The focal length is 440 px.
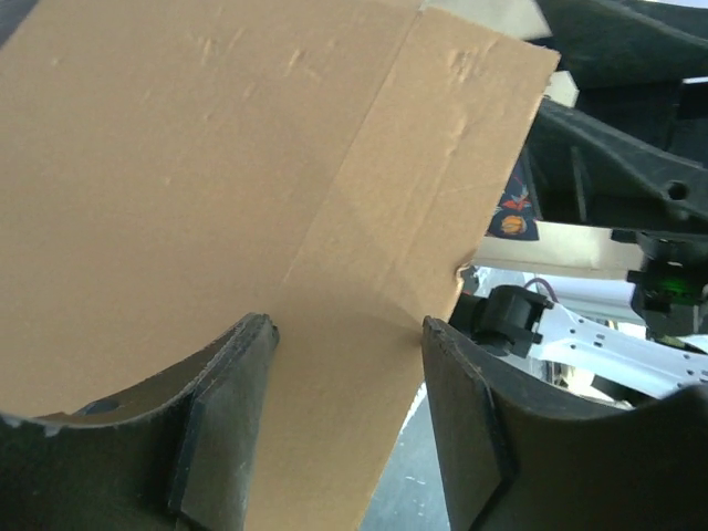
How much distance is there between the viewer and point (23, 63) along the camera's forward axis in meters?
0.200

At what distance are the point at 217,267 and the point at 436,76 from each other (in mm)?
114

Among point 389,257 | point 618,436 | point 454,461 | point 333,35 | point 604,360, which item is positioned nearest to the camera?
point 618,436

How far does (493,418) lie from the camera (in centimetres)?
7.5

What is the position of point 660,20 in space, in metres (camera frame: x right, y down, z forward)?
(0.135, -0.109, 0.190)

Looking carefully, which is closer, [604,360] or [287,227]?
[287,227]

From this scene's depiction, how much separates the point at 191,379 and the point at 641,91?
0.257 m

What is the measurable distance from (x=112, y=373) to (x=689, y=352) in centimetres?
56.4

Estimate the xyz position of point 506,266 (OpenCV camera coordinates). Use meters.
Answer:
(0.192, -0.002, 0.551)

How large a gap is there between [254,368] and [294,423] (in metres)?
0.040

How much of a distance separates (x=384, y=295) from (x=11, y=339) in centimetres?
14.9

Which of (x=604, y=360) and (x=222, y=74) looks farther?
(x=604, y=360)

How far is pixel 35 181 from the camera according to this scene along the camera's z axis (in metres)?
0.185

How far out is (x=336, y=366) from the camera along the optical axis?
154 mm

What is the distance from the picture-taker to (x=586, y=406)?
6.7 cm

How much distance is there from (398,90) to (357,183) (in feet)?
0.137

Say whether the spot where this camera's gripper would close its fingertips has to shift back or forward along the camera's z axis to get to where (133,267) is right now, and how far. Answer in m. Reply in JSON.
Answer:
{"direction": "forward", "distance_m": 0.021}

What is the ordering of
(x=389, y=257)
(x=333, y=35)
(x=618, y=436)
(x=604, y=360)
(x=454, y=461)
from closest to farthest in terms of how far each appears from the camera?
(x=618, y=436) < (x=454, y=461) < (x=389, y=257) < (x=333, y=35) < (x=604, y=360)

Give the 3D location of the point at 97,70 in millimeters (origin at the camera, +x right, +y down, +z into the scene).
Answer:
(-116, -89, 193)

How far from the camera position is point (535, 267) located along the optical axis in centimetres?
52.5

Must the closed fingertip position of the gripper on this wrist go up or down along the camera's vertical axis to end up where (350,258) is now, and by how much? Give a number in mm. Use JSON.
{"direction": "up", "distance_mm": 22}

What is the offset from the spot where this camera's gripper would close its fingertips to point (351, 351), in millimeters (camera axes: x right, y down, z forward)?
(2, 11, 5)

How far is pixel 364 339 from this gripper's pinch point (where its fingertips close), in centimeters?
1.1

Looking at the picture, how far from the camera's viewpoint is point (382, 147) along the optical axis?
0.168 meters

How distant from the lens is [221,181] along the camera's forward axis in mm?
173

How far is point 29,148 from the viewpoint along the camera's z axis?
18.9 centimetres
